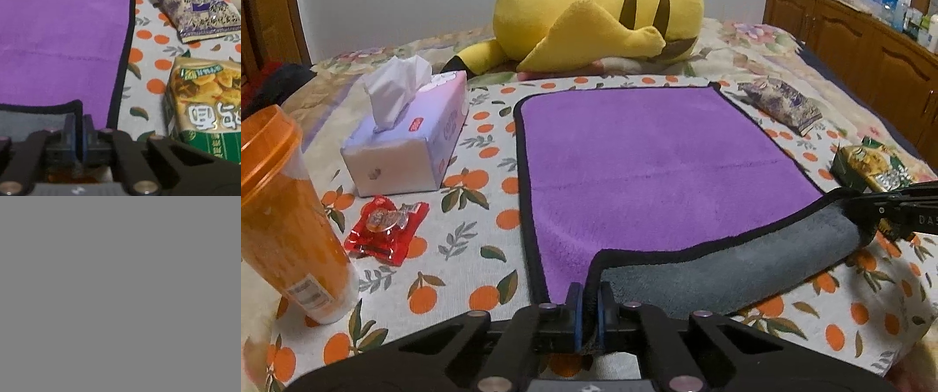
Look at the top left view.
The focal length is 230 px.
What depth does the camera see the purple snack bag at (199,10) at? Somewhere near 29.3 centimetres.
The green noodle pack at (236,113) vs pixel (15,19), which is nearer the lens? The green noodle pack at (236,113) is nearer.
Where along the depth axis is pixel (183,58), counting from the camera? Estimated at 20.2 centimetres.
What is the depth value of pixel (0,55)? 25.2 centimetres.
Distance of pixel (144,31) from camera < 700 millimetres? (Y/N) Y.
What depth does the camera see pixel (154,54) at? That's 26.9 centimetres.
